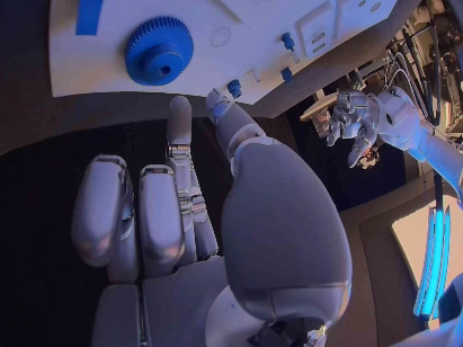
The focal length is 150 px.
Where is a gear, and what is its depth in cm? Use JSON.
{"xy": [158, 51], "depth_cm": 9.7}
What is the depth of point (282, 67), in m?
0.248
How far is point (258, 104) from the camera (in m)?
0.425
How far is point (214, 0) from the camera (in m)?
0.092
